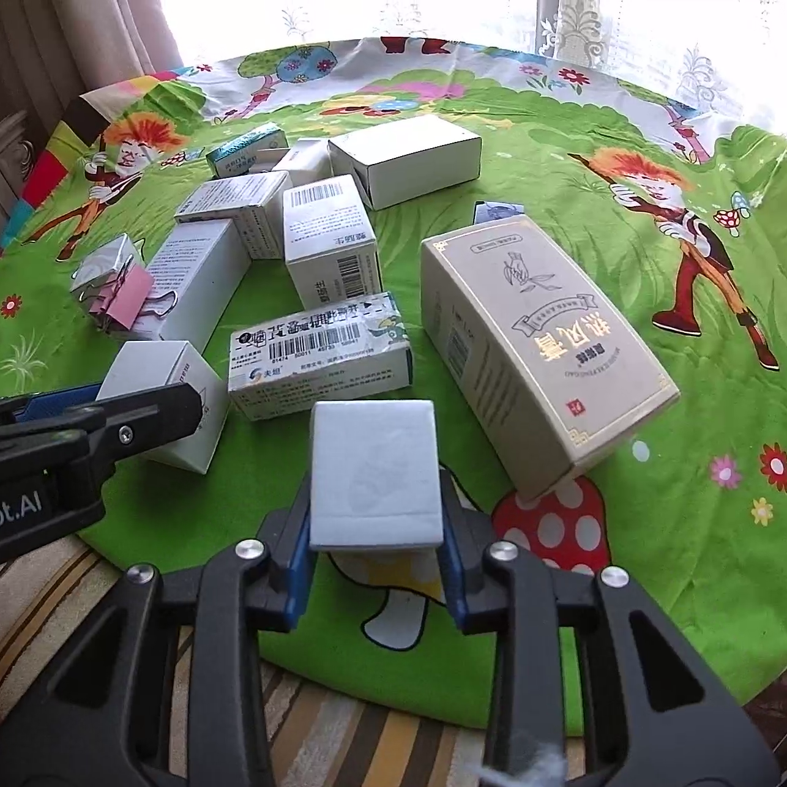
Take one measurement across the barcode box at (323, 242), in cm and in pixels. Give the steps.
True size ~ 3.9 cm
Endpoints: (285, 252), (373, 230)
Size in the image = sqrt((373 - 285)**2 + (252 - 230)**2) = 91 px
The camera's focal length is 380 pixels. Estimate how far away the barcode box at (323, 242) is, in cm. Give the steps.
Depth = focal length * true size / size in the image = 380 * 3.9 / 91 = 16.3 cm
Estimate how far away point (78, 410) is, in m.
0.077
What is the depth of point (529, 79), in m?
0.345
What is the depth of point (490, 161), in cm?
25.7
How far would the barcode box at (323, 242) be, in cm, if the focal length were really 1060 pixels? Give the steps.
Depth = focal length * true size / size in the image = 1060 * 3.9 / 91 = 45.4 cm
